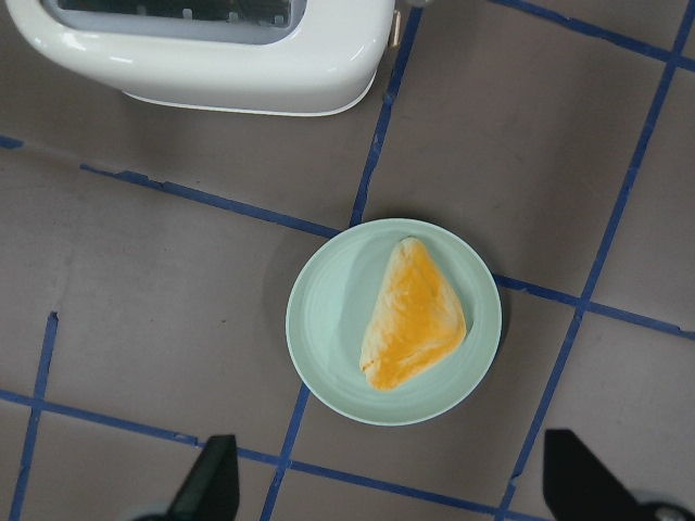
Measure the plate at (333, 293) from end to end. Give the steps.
True span ≈ 20.2 cm
Opposite edges: (286, 321), (501, 321)
Span in pixels = 501 − 286 = 215 px
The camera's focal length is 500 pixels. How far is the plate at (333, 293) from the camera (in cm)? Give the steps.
Depth = focal length × true span / span in pixels = 500 × 20.2 / 215 = 47.0 cm
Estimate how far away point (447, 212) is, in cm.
47.1
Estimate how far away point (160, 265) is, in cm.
46.7
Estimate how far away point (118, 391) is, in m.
0.487
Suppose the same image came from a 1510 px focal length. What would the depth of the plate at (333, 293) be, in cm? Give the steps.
Depth = focal length × true span / span in pixels = 1510 × 20.2 / 215 = 141.9 cm
